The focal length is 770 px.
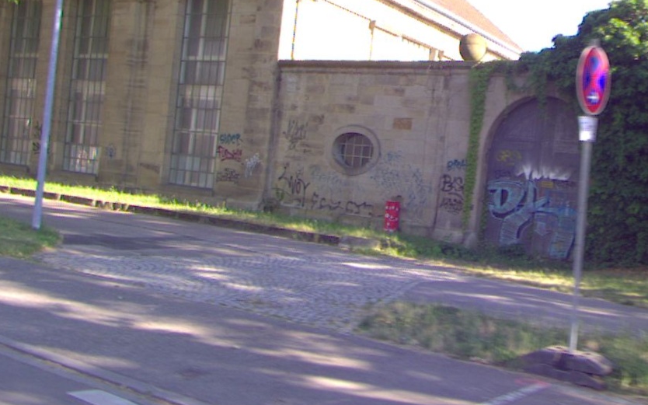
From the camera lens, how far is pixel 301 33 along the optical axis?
80.3 ft

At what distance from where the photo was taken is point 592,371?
20.8 feet

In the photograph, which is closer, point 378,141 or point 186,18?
point 378,141

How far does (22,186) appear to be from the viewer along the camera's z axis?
26360 mm

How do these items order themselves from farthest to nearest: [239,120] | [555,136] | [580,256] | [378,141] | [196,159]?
[196,159], [239,120], [378,141], [555,136], [580,256]

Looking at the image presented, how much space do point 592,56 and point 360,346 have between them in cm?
355

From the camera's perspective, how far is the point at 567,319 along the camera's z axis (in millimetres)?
9700

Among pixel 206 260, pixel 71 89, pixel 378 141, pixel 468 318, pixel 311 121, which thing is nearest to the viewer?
pixel 468 318

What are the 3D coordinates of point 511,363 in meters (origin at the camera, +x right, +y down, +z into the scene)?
(1.76, 1.46, 7.04)

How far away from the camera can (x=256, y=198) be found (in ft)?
78.9

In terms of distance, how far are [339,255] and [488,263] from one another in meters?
3.73

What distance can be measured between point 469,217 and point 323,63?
8476mm

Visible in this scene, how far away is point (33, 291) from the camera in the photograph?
33.3 ft

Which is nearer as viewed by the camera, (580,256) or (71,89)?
(580,256)

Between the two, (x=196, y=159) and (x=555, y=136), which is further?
(x=196, y=159)

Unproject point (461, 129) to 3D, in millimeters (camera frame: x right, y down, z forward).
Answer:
(3560, -1826, 19651)

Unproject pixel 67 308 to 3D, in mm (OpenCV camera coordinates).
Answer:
(-2770, 1149, 9265)

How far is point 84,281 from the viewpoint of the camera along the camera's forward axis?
1096 cm

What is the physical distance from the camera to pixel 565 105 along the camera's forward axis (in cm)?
1781

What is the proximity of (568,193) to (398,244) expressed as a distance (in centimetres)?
437

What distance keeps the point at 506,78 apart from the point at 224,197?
33.4 ft

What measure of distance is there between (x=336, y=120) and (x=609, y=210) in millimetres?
8652

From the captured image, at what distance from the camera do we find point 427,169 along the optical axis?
66.6 feet
